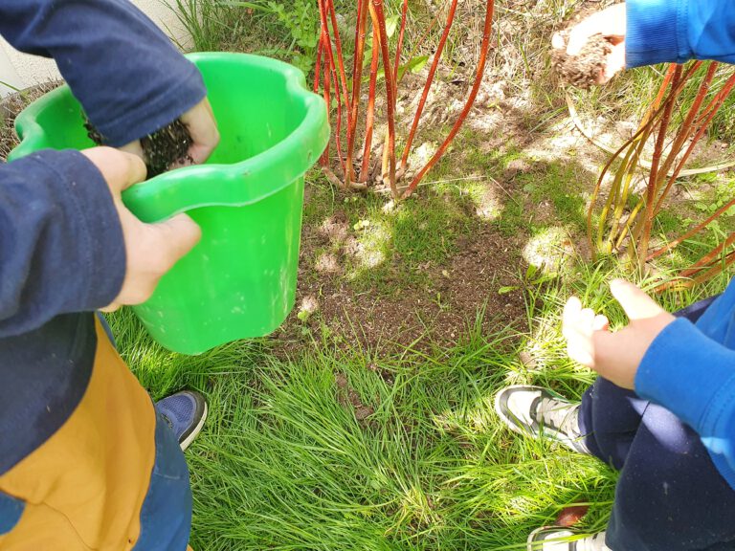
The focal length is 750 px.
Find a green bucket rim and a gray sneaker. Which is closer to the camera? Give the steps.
Green bucket rim: pixel (212, 175), depth ≈ 53.1 cm
Gray sneaker: pixel (541, 415), depth ≈ 86.7 cm
Depths: 53.1 < 86.7
Answer: green bucket rim
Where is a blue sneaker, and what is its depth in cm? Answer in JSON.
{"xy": [184, 414], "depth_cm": 91.5}
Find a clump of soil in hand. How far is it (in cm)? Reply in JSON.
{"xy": [158, 146], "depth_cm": 60.1}
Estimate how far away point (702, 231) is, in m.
1.019
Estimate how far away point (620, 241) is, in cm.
97.3
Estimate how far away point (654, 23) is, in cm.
64.2
